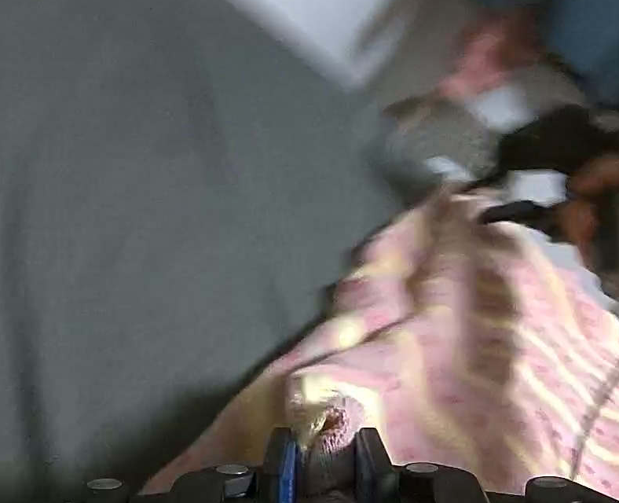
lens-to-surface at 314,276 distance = 32cm.
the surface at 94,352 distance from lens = 20cm.
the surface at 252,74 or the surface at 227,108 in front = The surface at 227,108.
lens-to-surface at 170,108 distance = 36cm.
